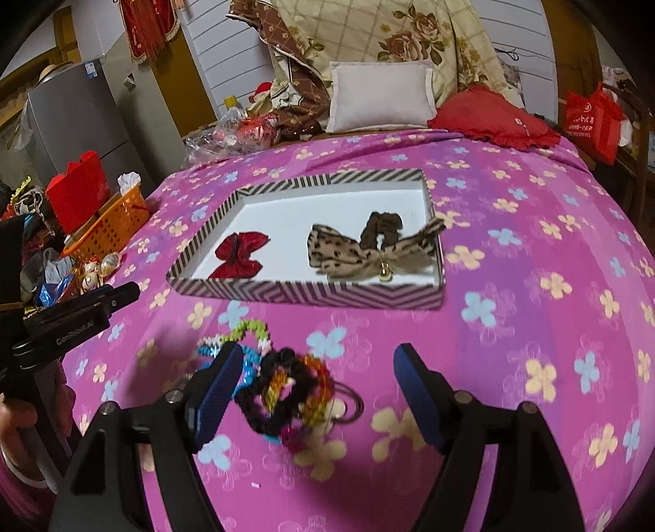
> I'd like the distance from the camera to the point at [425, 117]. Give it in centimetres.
about 64.3 cm
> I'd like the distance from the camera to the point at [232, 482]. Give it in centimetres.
about 13.8 cm
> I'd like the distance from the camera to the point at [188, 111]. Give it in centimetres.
about 107.0 cm
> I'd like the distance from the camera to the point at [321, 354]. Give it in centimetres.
about 20.4 cm
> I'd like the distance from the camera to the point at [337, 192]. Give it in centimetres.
about 37.7 cm
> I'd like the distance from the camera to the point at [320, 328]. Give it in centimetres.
about 22.2 cm
